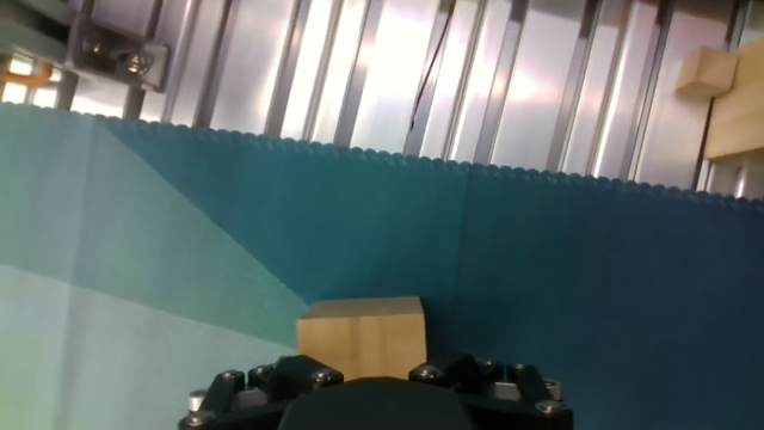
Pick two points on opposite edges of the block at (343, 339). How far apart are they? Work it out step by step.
Actual size: about 5.7 cm
Opposite edges: (299, 341), (425, 336)
Size in pixels = sqrt((425 - 299)^2 + (341 - 336)^2) = 126 px
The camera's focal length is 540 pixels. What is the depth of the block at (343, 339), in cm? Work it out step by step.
Depth = focal length * actual size / size in pixels = 540 * 5.7 / 126 = 24.4 cm
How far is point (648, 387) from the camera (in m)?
0.30
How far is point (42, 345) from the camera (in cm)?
30.4
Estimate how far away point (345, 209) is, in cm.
30.3
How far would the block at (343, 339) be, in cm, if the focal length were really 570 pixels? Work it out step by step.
Depth = focal length * actual size / size in pixels = 570 * 5.7 / 126 = 25.8 cm
